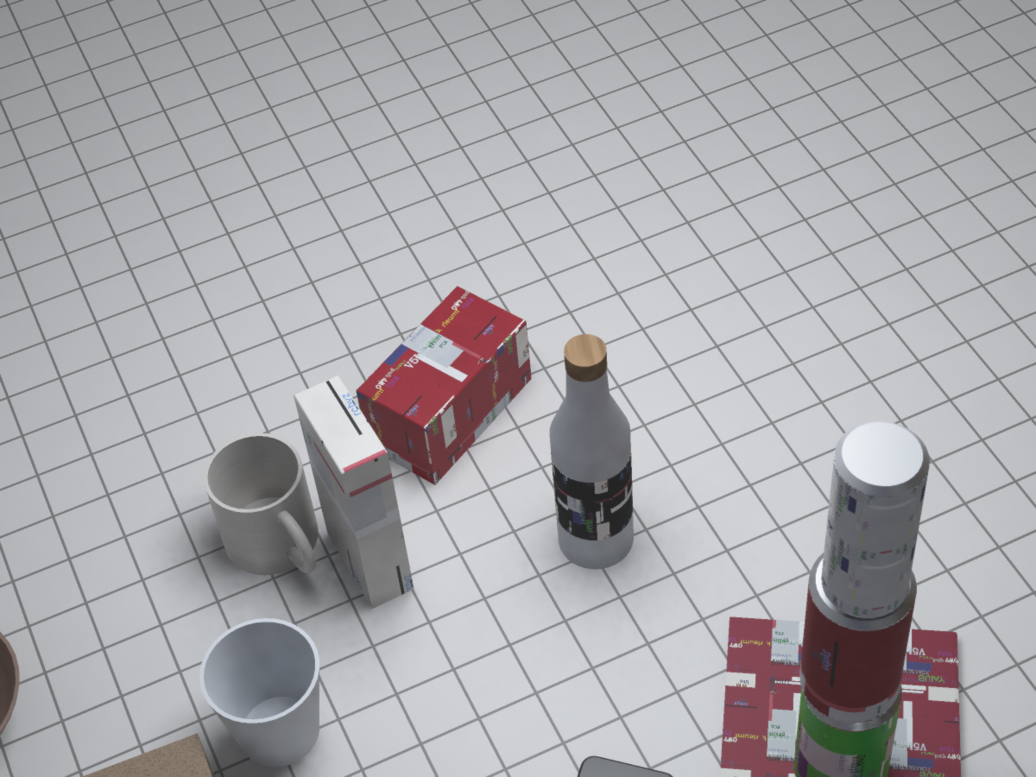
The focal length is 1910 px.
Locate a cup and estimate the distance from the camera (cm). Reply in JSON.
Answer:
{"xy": [264, 687], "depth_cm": 143.1}

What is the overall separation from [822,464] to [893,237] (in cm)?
26.2

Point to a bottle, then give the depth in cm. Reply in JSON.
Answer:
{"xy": [591, 462], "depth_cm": 139.2}

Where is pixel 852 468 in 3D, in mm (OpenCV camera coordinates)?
(187, 45, 1068)

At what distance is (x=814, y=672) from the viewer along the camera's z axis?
1228 millimetres

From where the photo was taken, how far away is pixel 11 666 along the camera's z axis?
4.707 feet

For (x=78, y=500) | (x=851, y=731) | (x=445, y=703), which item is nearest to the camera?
(x=851, y=731)

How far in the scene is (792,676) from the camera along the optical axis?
4.652 feet

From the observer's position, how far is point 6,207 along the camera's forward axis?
1.80 meters

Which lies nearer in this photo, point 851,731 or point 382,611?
point 851,731

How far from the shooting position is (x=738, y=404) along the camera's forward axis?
1594mm

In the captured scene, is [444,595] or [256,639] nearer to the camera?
[256,639]

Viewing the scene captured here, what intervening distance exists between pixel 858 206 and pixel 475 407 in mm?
423

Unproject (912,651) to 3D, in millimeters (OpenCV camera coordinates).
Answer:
(295, 196, 1425)

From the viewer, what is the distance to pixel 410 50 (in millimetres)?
1903

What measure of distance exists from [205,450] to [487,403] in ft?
0.79

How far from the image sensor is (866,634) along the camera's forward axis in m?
1.17

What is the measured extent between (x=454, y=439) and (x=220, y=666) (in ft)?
0.93

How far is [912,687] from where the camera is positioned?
1406 millimetres
